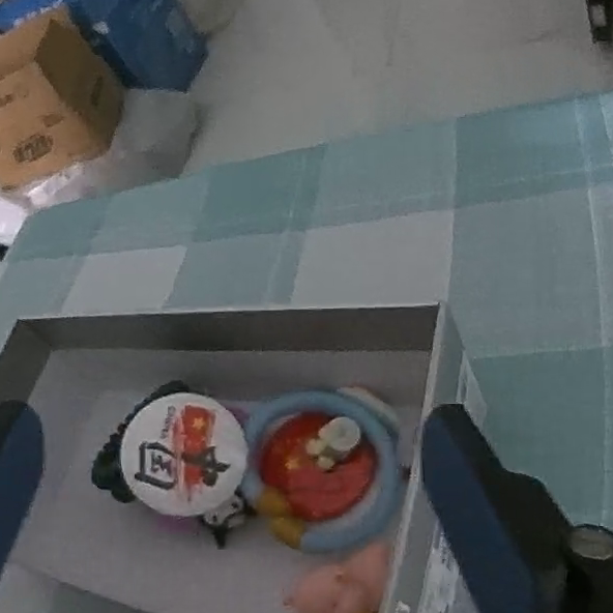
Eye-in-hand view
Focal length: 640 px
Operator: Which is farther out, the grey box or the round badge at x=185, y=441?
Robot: The grey box is the more distant one.
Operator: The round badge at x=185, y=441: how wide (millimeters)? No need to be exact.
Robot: Approximately 42 mm.
